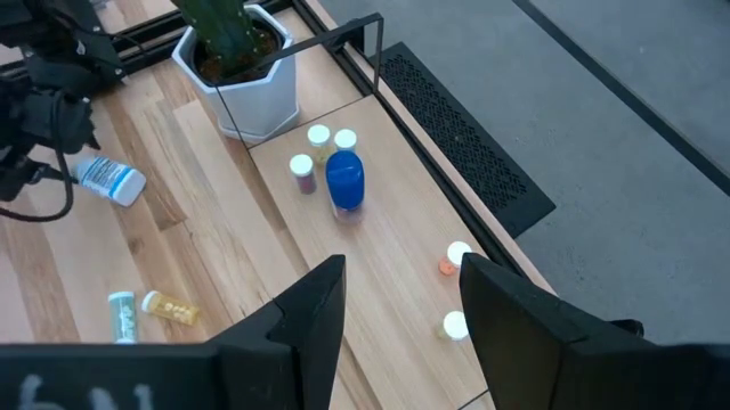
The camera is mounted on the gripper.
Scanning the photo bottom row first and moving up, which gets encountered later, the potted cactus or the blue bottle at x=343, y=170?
the potted cactus
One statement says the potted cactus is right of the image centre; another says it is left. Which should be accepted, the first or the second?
the second
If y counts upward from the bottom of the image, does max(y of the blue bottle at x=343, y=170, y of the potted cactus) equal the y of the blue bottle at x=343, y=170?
no
